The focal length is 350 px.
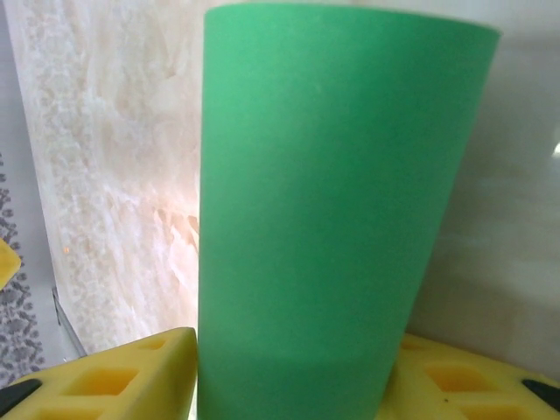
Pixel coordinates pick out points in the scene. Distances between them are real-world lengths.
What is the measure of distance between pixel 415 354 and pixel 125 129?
0.656 ft

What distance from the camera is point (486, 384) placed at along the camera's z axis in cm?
6.4

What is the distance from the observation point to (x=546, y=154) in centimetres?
6.1

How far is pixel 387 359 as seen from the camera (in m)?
0.067

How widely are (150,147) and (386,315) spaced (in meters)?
0.162

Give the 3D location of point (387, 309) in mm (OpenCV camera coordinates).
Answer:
(19, 17, 60)

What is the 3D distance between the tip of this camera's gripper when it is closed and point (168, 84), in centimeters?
12.6

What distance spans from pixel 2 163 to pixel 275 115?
64.3cm

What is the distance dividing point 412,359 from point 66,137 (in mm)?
359

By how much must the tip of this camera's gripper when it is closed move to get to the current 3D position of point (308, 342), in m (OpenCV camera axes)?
(0.004, -0.013, -0.033)

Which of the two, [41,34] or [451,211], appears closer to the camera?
[451,211]

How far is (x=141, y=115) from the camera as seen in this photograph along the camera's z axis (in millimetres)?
187

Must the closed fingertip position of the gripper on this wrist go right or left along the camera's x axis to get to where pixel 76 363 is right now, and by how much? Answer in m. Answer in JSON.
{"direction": "left", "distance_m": 0.042}

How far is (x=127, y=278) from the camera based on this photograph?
0.857ft

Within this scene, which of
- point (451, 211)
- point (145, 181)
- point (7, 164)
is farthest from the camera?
point (7, 164)

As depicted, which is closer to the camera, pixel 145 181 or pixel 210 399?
pixel 210 399

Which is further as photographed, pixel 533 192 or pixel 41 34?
pixel 41 34

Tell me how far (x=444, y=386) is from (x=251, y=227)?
53 millimetres

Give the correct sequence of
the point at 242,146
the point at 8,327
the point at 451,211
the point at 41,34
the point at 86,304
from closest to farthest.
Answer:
the point at 242,146 < the point at 451,211 < the point at 41,34 < the point at 86,304 < the point at 8,327

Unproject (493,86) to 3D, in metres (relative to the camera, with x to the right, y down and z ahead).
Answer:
(0.040, -0.024, 0.065)

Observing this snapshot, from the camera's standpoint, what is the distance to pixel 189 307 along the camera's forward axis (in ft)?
0.610

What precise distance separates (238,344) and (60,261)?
52.1 cm

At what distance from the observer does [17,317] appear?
1.983 ft

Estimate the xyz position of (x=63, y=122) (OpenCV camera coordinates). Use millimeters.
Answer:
(-206, -86, 323)

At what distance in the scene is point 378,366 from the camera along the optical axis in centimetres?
6.6

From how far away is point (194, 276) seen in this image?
0.173m

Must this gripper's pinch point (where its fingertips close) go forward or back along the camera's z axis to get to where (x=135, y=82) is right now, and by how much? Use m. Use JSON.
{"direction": "forward", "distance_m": 0.091}
